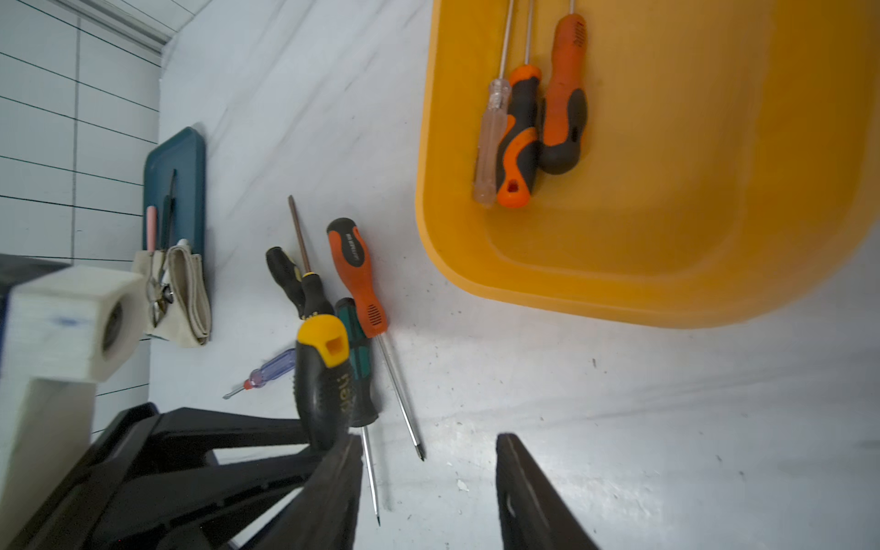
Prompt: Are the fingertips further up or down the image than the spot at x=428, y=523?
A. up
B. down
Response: A

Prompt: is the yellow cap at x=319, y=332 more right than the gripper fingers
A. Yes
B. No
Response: B

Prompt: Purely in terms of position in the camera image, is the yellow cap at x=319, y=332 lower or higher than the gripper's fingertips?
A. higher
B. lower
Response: A

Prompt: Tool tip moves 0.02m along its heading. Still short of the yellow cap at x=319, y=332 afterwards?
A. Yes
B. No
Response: A

